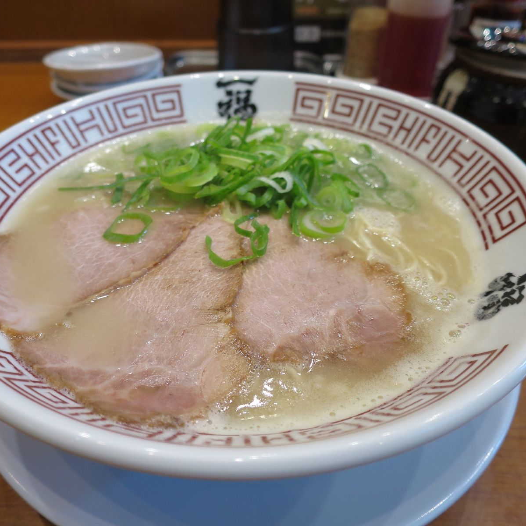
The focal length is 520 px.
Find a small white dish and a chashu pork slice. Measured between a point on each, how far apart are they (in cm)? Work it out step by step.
Small white dish: pixel (102, 61), depth ≈ 38.2 cm
Chashu pork slice: pixel (58, 265), depth ≈ 19.6 cm
Offset across the image ≈ 15.3 cm
Depth offset = 38.2 - 19.6 = 18.6 cm
Straight-line distance = sqrt(offset across the image^2 + depth offset^2) = sqrt(15.3^2 + 18.6^2) = 24.1 cm
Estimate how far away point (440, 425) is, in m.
0.120
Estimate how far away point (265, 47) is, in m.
0.323
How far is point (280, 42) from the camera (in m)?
0.327
